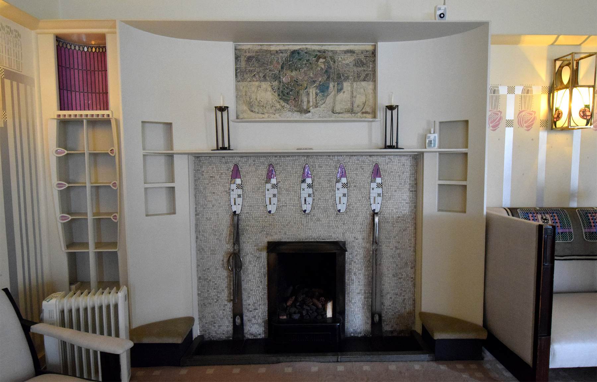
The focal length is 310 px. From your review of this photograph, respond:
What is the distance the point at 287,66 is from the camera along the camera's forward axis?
2.49 metres

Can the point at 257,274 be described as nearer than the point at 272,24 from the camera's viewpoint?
No

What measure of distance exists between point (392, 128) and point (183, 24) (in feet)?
5.50

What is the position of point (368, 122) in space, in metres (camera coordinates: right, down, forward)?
(0.56, -0.55, 2.50)

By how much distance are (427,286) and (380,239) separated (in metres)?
0.53

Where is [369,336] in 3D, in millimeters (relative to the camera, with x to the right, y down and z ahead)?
(608, 1250, 2674)

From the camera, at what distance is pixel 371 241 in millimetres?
2645

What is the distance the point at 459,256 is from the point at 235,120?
2.09 metres

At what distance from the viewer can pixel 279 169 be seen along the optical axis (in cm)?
261

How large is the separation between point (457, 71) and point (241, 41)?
1696 mm

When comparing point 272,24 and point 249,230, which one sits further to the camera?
point 249,230

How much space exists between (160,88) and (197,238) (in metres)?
1.24

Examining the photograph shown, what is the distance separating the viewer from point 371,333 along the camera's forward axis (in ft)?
8.73

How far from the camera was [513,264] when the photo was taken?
6.82 feet

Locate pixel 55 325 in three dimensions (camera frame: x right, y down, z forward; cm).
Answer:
(-153, 85, 196)

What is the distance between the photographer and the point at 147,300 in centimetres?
244

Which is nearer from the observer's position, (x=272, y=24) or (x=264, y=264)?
(x=272, y=24)

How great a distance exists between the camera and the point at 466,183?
2.43 meters

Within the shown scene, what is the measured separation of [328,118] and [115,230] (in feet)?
6.54

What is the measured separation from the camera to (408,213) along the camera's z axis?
264cm

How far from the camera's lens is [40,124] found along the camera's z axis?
2377 millimetres
